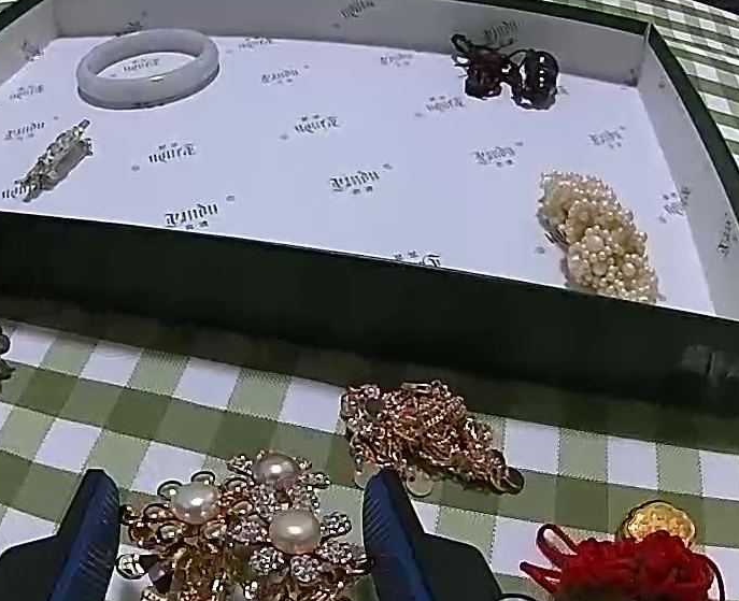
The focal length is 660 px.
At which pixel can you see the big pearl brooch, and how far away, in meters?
(244, 554), 0.113 meters

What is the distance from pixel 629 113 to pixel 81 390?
0.26 meters

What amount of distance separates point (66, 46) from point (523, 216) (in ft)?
0.87

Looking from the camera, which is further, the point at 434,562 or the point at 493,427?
the point at 493,427

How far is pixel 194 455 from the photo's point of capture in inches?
6.14

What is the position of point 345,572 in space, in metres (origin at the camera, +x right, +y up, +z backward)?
(-0.003, -0.050, -0.115)

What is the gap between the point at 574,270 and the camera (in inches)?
7.97

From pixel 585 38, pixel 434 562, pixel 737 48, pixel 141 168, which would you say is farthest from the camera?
pixel 737 48

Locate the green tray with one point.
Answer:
(351, 319)

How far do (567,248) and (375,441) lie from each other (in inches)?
4.02

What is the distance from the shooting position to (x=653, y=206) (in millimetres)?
240

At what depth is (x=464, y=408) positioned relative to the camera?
0.524ft

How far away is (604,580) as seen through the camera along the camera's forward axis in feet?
0.43

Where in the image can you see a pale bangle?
(146, 66)

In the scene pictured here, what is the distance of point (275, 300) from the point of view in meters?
0.17

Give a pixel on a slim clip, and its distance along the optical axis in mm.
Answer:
(54, 160), 231 mm

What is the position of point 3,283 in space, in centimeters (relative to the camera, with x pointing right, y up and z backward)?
(-11.3, 0.6, -18.4)

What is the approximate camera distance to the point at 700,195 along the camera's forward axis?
22.8 centimetres

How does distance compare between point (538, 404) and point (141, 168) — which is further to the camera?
point (141, 168)

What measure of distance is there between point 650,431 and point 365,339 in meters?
0.08

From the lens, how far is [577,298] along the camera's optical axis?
152 mm
